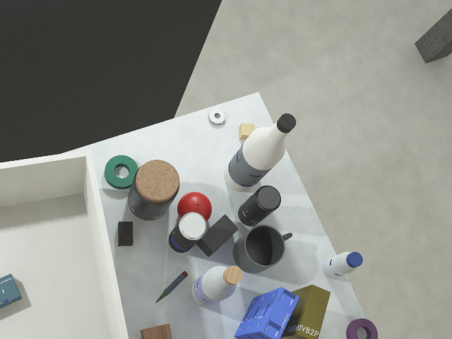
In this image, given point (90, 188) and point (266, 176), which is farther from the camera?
point (266, 176)

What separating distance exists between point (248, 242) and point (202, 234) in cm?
18.3

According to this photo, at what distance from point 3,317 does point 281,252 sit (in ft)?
1.766

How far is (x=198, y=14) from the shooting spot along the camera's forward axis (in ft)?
4.565

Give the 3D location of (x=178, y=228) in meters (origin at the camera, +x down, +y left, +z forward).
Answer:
(0.109, 0.088, 1.053)

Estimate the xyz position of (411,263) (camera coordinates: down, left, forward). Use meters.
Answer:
(0.388, -0.769, 2.352)

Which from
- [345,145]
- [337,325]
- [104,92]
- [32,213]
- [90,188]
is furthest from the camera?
[345,145]

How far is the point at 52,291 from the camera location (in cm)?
107.4

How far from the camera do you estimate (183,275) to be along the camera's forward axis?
1.137 meters

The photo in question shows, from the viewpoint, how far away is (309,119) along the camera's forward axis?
96.61 inches

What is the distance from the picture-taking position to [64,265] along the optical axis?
3.589 ft

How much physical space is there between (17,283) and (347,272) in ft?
2.115

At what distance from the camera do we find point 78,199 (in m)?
1.142

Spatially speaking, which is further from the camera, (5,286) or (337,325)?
(337,325)

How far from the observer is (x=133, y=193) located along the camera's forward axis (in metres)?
1.074

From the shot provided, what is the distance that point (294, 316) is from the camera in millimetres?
1045

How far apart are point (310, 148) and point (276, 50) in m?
0.476
